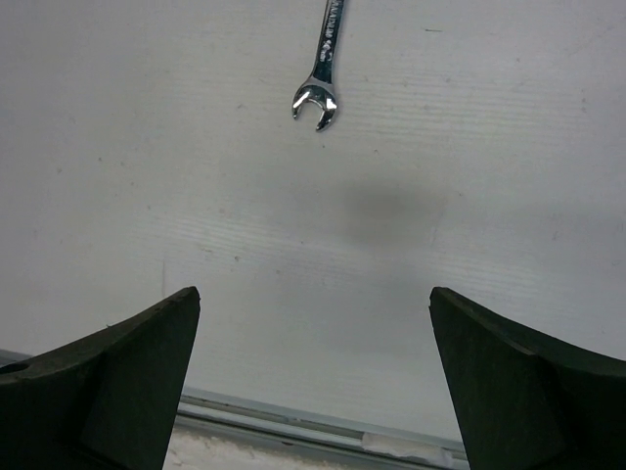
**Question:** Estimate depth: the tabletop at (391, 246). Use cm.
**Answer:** 25.5 cm

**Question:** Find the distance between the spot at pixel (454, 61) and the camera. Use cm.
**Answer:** 22.6 cm

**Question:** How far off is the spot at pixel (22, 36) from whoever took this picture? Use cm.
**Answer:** 26.9 cm

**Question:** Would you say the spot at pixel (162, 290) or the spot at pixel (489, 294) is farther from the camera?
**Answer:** the spot at pixel (162, 290)

